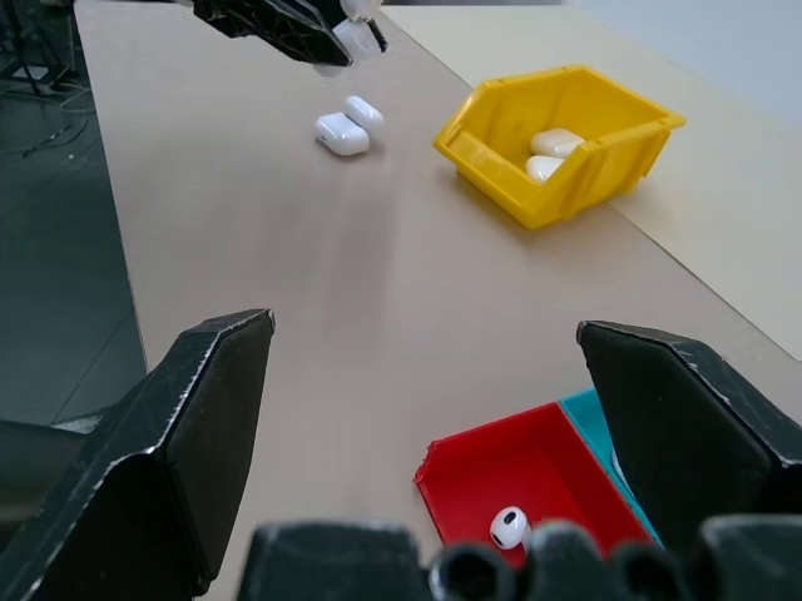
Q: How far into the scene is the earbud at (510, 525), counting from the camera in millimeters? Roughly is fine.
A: approximately 216 mm
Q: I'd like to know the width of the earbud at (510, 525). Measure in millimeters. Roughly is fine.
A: approximately 18 mm
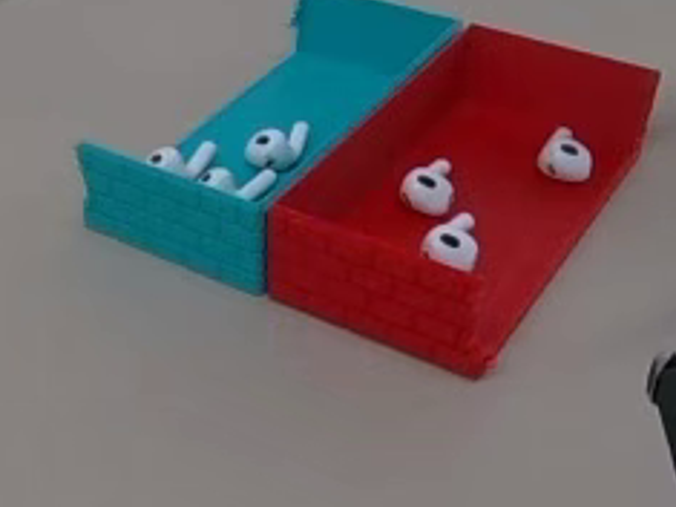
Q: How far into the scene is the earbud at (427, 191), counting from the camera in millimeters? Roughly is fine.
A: approximately 375 mm
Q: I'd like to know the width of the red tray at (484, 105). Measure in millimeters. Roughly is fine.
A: approximately 80 mm
